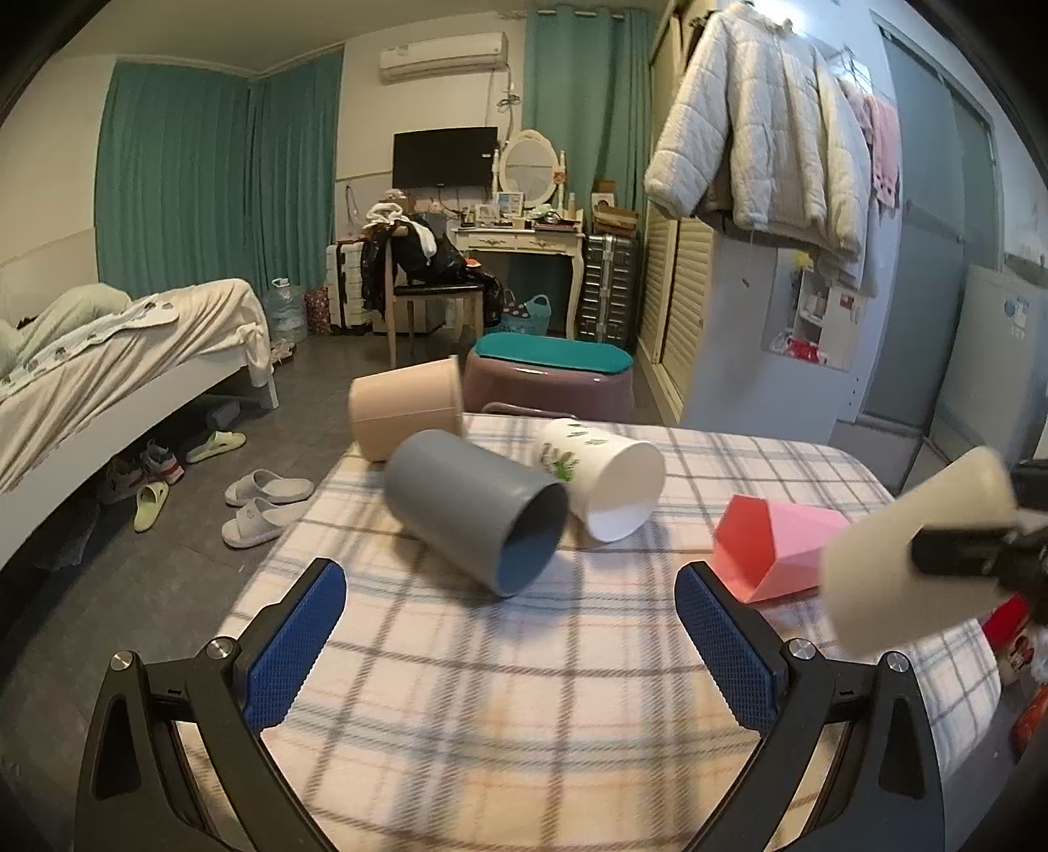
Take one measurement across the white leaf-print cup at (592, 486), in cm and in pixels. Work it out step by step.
True size ≈ 6.3 cm
Opposite edges: (580, 525), (609, 432)
Size in the image = √((609 - 580)² + (525 - 432)²) = 97 px
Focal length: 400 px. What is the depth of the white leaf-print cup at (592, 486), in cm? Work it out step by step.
Distance = focal length · true size / size in the image = 400 · 6.3 / 97 = 26.0 cm
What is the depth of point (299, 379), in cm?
188.1
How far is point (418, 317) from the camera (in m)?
2.403
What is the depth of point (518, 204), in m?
2.204
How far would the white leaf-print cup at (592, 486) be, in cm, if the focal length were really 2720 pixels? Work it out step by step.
Distance = focal length · true size / size in the image = 2720 · 6.3 / 97 = 176.7 cm
